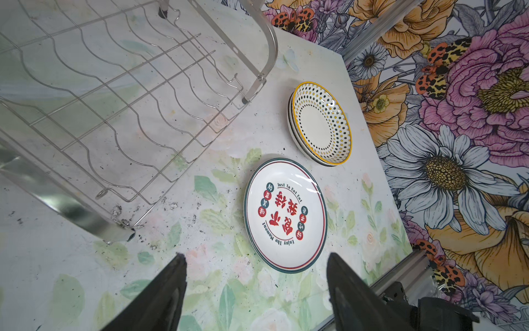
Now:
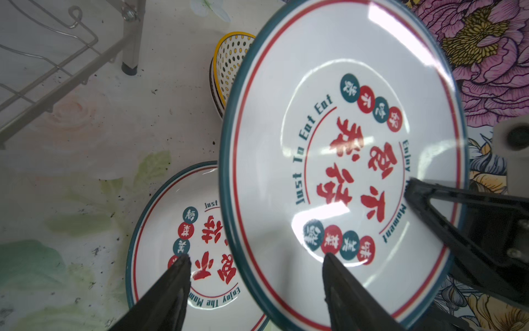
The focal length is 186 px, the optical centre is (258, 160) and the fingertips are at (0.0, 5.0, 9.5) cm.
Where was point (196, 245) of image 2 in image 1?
[271, 205]
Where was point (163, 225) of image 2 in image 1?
[257, 188]
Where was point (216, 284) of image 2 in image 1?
[281, 232]
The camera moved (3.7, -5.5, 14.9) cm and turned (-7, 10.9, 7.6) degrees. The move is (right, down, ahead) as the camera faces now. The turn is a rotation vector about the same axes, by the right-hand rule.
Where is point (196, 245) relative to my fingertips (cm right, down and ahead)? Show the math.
Match in image 1: (271, 205)
Lens distortion: small
With the camera's turn undone = (271, 205) rotated by (7, -10.9, -7.6) degrees = (240, 182)
Parallax in y = 182 - 245 = -63 px
Pixels from centre = 182 - 160 = 22 px
Depth = (focal length × move down - pixels from centre × move ahead) / parallax = (186 × (-5.5) - 22 × 14.9) / (-63) = (-1023 - 327.8) / (-63) = -1350.8 / (-63) = 21.4 cm
Right of the camera ≈ -7.2 cm
Down from the camera ≈ 9.2 cm
From the fingertips = (right, down, depth) - fingertips = (-7.2, 9.2, 21.4) - (0.0, 5.0, 9.5) = (-7.2, 4.2, 11.9) cm
Between the fingers? no
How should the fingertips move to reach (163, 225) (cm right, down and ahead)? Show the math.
Match in image 1: (257, 188)
Lens distortion: small
With the camera's turn undone = (257, 188) rotated by (7, -10.9, -7.6) degrees = (224, 168)
Parallax in x = 224 - 163 = 61 px
Pixels from centre = 224 - 258 = -34 px
Depth = (focal length × move right - pixels from centre × move ahead) / parallax = (186 × 3.7 - (-34) × 14.9) / 61 = (688.2 - (-506.6)) / 61 = 1194.8 / 61 = 19.6 cm
Right of the camera ≈ -10.0 cm
Down from the camera ≈ 6.5 cm
From the fingertips = (right, down, depth) - fingertips = (-10.0, 6.5, 19.6) - (0.0, 5.0, 9.5) = (-10.0, 1.5, 10.1) cm
Between the fingers? no
